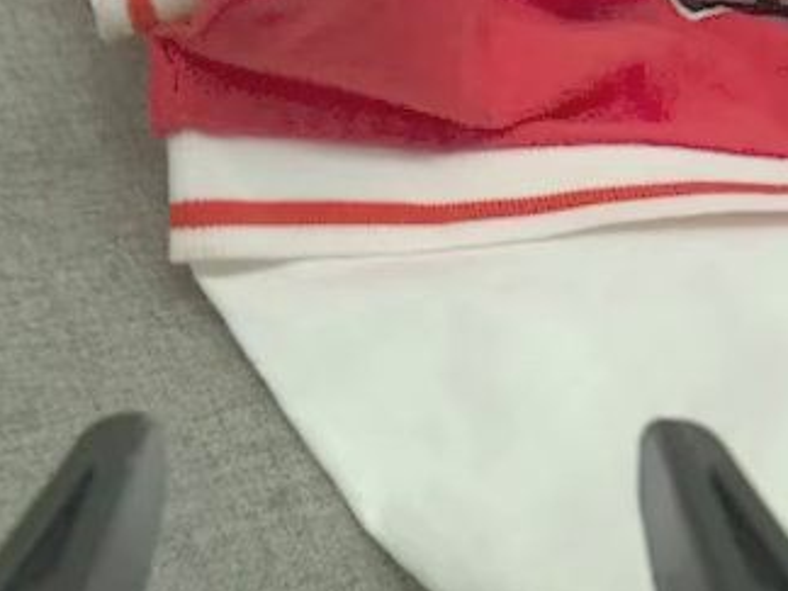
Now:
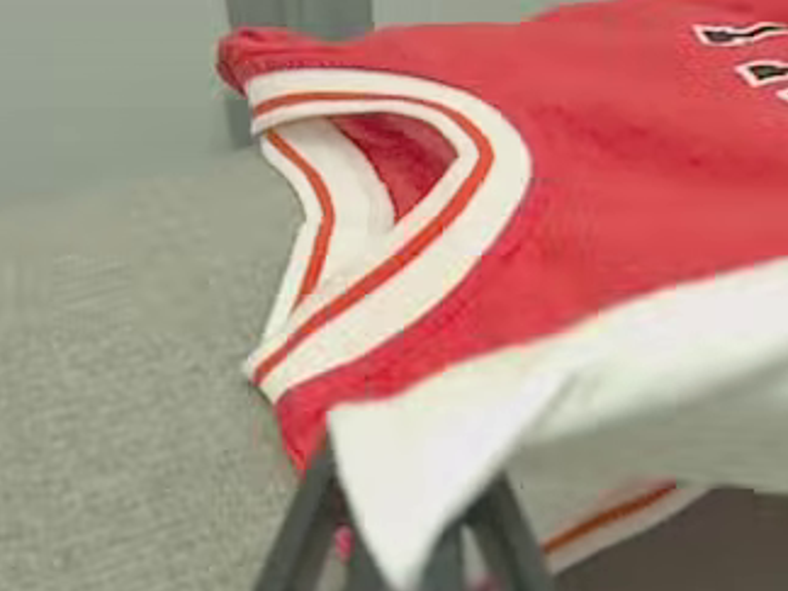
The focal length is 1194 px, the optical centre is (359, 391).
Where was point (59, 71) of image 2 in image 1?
out of view
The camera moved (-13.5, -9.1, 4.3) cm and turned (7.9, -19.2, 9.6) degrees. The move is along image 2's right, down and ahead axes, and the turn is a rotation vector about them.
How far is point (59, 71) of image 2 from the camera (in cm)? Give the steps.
Same point in image 1: out of view, so can't triangulate
Depth ≈ 62.0 cm
